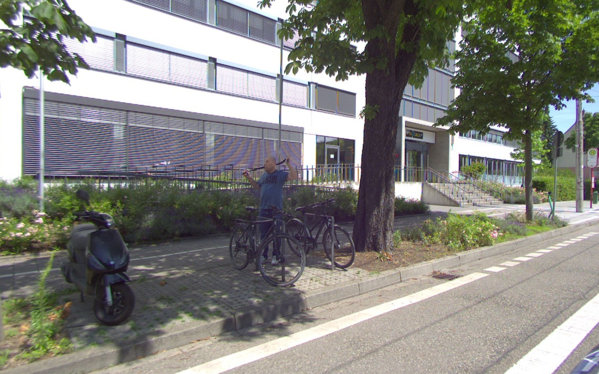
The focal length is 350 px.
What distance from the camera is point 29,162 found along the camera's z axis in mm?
13134

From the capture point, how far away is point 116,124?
14.9 meters

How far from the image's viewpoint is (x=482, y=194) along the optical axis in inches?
919

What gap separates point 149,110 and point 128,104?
825 millimetres

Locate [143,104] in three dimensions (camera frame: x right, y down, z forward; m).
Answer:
(-6.77, -3.47, 15.54)

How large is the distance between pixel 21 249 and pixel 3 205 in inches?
55.4

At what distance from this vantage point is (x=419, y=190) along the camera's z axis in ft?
70.0

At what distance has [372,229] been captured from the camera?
6.59 m

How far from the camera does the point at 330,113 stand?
22403 millimetres

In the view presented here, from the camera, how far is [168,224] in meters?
8.37

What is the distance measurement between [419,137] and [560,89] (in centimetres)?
1501

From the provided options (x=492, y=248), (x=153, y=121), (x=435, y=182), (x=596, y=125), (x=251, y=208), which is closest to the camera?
(x=251, y=208)

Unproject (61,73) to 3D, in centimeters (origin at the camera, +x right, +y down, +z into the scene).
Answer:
(-302, -140, 459)

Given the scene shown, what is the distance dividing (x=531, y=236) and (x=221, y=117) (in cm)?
1384

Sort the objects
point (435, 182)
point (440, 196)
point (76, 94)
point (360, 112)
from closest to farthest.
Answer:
point (360, 112), point (76, 94), point (440, 196), point (435, 182)

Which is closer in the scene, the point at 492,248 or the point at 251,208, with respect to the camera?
the point at 251,208

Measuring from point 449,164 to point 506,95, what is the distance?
52.8ft

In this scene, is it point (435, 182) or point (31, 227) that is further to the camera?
point (435, 182)

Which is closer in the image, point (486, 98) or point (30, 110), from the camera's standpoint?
point (486, 98)

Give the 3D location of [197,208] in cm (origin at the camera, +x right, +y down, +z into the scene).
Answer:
(-272, 53, 949)

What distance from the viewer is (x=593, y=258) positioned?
7.03m

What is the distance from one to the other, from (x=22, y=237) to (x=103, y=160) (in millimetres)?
9772

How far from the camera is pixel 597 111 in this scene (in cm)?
3504
